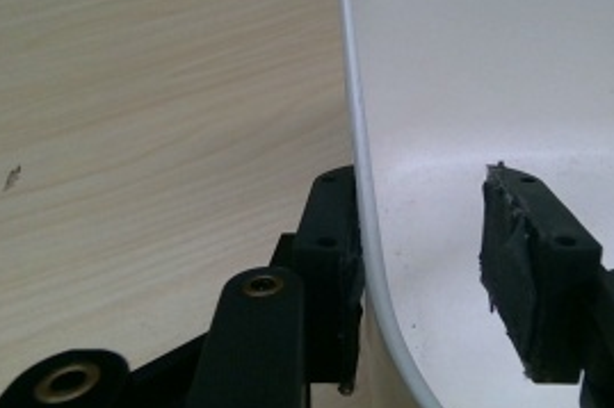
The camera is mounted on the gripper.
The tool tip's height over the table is 11.3 cm.
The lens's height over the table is 20.9 cm.
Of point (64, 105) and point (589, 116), point (64, 105) is lower.
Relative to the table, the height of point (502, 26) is 7.6 cm.
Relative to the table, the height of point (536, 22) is 7.6 cm.
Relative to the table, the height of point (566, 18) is 7.6 cm.
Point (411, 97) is 5.1 cm above the table.
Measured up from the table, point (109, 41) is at 0.0 cm.
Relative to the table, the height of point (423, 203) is 2.2 cm.
